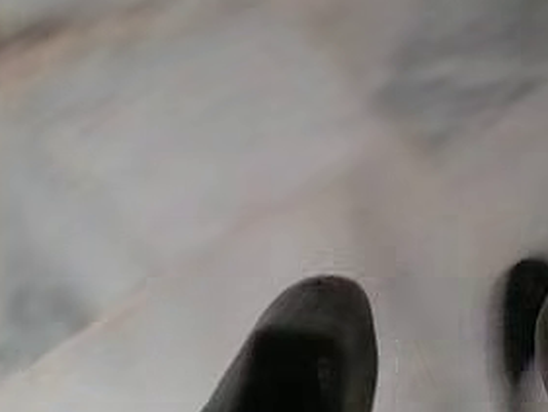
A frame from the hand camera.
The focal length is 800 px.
depth from camera for pixel (367, 325)
A. 6.2 cm
B. 9.6 cm

B

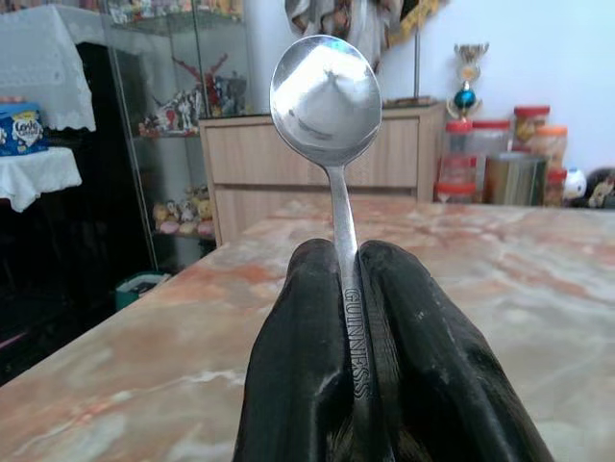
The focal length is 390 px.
depth from camera for the spoon at (325, 90)
A. 4.2 cm
B. 23.5 cm
C. 7.4 cm
D. 13.2 cm

D

